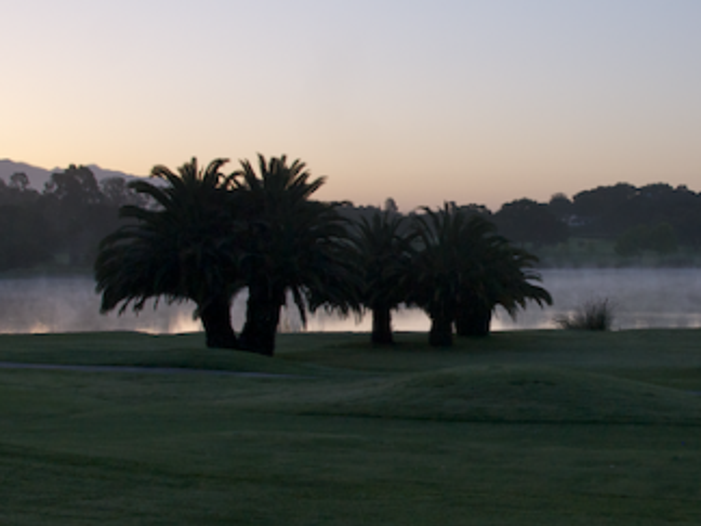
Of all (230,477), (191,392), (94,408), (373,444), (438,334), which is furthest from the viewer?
(438,334)

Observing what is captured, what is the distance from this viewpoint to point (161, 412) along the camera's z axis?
18.1m

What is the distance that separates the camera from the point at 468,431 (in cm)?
1646

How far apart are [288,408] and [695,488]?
889 cm

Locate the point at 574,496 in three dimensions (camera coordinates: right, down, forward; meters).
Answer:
(2.22, 2.30, 11.02)

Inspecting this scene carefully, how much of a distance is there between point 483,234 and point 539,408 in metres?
26.8

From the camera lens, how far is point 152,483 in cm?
1096

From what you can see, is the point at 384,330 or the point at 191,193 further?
the point at 384,330

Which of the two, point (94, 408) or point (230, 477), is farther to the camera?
point (94, 408)

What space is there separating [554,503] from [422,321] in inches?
2521

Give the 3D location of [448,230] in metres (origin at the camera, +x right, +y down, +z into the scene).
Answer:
(3.95, -1.33, 43.82)

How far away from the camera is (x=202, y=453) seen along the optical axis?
13156mm

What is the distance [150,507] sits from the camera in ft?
32.0

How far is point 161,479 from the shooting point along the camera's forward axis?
11.2 m

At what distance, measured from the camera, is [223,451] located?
13.3 metres

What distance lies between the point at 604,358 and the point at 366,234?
11.8 m

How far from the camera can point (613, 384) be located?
20.1m

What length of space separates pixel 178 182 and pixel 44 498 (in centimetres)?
2584

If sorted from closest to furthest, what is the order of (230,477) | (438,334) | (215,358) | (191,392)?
1. (230,477)
2. (191,392)
3. (215,358)
4. (438,334)

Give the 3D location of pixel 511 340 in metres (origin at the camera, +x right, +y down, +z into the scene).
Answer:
(6.47, 3.09, 44.18)

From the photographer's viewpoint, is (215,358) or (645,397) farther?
(215,358)

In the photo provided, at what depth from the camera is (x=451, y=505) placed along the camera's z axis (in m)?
10.4

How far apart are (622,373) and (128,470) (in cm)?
2106
